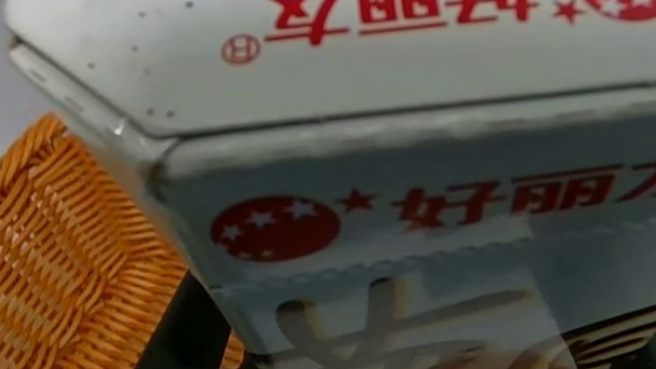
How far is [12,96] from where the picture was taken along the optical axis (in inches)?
14.90

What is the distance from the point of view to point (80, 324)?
0.353m

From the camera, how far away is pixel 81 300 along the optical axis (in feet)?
1.162

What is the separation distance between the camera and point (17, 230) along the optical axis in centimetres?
32.5

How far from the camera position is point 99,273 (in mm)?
365

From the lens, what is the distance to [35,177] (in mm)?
331

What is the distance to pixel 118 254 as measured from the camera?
0.372 meters

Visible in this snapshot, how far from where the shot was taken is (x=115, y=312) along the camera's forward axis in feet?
1.176

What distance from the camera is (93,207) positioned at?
1.176 feet

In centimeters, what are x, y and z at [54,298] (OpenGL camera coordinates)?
(-13.0, -5.4, -34.2)
